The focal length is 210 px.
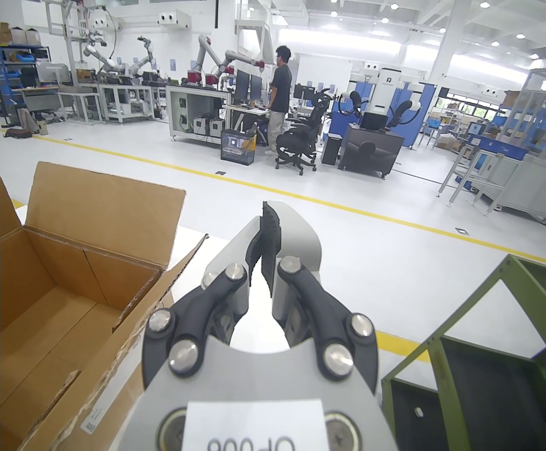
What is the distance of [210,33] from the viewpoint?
218.58 inches

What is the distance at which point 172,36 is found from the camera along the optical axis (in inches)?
219.72

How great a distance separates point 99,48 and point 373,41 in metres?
6.87

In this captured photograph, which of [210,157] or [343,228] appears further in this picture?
[210,157]

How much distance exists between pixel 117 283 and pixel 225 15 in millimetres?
7576

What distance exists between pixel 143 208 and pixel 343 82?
22.073 feet

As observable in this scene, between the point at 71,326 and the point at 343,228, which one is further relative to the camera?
the point at 343,228

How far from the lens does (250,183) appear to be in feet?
8.14

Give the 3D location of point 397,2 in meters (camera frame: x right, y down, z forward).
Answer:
(3.332, -5.387, 4.557)

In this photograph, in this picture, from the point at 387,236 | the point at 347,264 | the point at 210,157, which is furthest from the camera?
the point at 210,157

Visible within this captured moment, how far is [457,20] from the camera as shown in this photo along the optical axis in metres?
3.75

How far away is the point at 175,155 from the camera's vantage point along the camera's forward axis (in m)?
2.99

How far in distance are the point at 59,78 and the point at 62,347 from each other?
6.19 metres

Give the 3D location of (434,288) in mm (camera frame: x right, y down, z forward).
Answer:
(1191, 502, 1371)

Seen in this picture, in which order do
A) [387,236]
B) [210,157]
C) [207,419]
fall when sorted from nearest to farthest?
[207,419] → [387,236] → [210,157]

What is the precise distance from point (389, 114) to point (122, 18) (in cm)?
734.4

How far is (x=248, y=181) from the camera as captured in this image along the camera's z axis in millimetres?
2518

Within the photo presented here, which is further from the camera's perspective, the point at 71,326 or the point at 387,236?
the point at 387,236

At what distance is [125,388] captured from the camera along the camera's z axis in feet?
0.83

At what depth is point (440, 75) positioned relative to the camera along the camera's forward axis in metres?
4.43

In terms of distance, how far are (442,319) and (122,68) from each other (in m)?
6.16

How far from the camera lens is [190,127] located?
3447 mm

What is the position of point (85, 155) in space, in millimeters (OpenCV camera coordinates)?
(-2394, -814, 2620)
